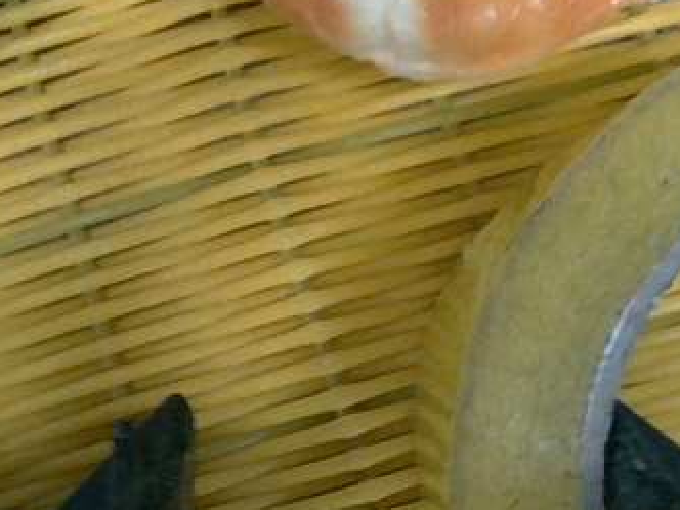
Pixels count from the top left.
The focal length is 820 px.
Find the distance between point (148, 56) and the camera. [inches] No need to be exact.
6in.

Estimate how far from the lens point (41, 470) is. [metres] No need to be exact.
0.13m.

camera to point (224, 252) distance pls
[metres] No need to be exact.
0.14m.

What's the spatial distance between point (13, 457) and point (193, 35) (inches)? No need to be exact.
3in.

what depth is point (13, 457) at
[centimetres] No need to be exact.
13cm.

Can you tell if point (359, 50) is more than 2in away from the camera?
Yes.

